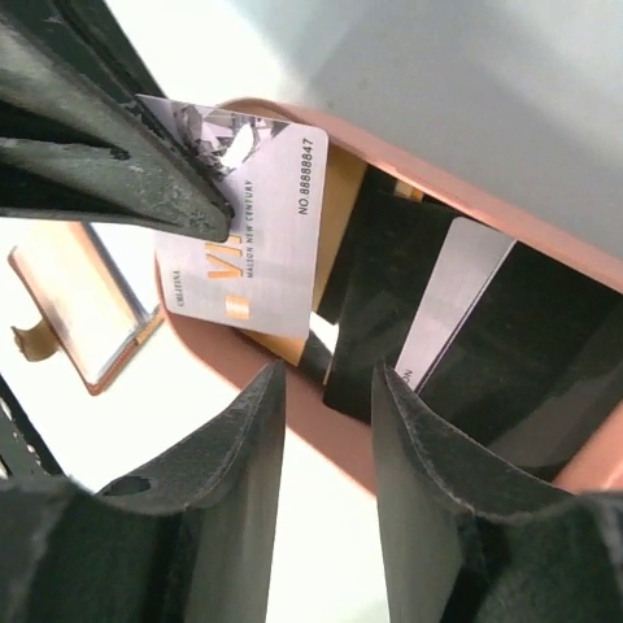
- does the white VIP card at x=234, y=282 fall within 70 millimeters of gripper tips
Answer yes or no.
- yes
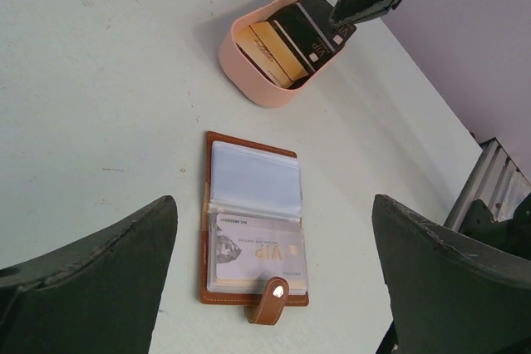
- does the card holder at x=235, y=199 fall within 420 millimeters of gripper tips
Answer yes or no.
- yes
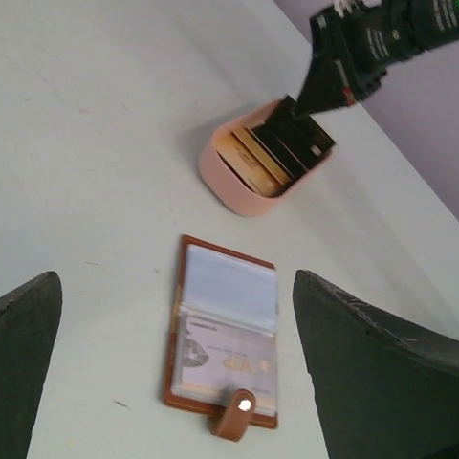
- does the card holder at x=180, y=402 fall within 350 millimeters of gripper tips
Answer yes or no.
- yes
